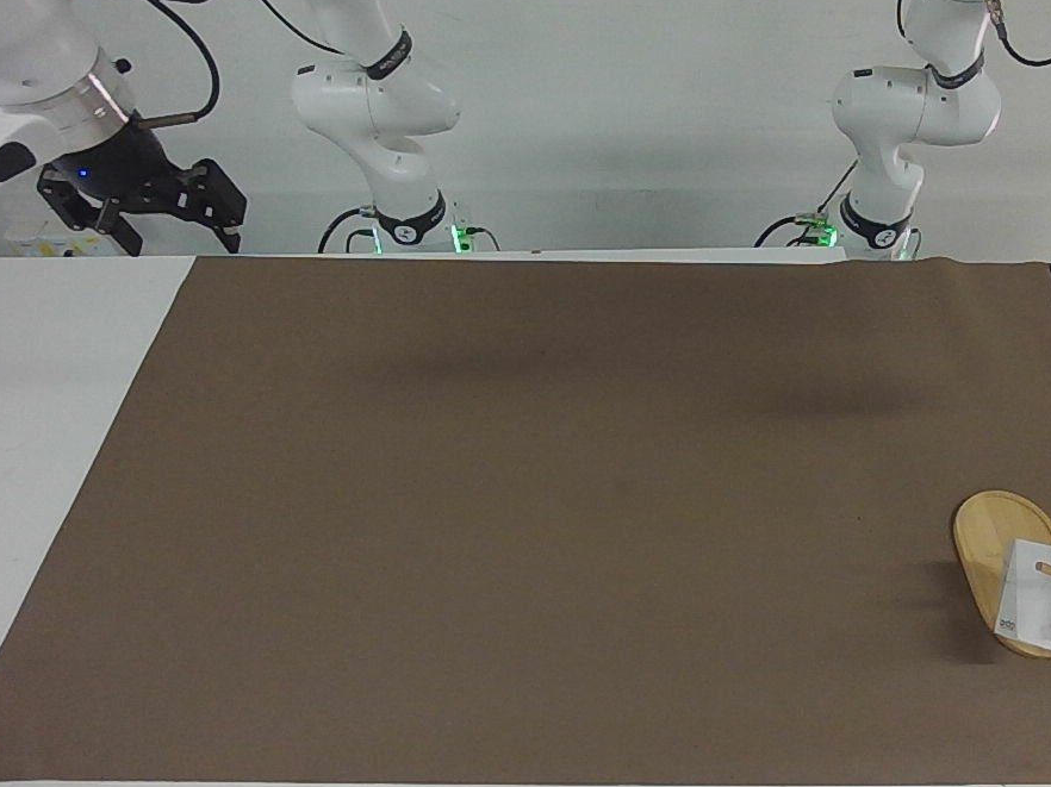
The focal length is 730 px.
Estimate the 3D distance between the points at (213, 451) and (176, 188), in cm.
50.5
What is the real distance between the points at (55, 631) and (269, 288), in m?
0.571
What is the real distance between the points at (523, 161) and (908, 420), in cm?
117.1
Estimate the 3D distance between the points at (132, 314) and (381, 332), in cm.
39.5
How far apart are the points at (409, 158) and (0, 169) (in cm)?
73.4
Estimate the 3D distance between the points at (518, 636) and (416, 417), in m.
0.359
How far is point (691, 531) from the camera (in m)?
0.957
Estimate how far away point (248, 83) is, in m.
1.617
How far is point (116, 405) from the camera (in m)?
1.051
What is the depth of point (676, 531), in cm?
95.5
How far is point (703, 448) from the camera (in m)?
1.033
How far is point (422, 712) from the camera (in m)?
0.821
